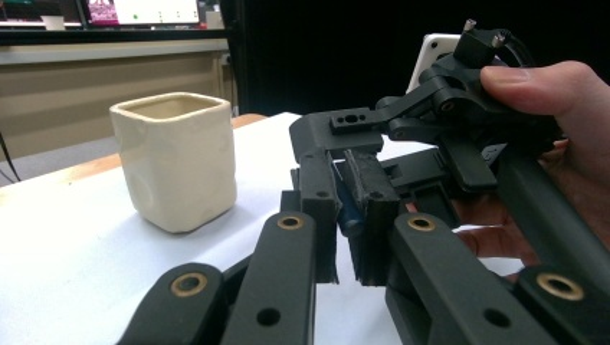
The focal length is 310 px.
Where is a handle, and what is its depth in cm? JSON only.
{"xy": [350, 216], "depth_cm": 8.5}
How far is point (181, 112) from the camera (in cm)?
31.7
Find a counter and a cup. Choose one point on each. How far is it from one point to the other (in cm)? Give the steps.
Counter: at (65, 252), depth ≈ 25.9 cm
Cup: at (174, 160), depth ≈ 24.5 cm
Offset across the image ≈ 12.5 cm
Depth offset = 25.9 − 24.5 = 1.4 cm
Straight-line distance = √(offset across the image² + depth offset²) = √(12.5² + 1.4²) = 12.6 cm
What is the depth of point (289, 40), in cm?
130.0
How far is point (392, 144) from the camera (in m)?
0.485
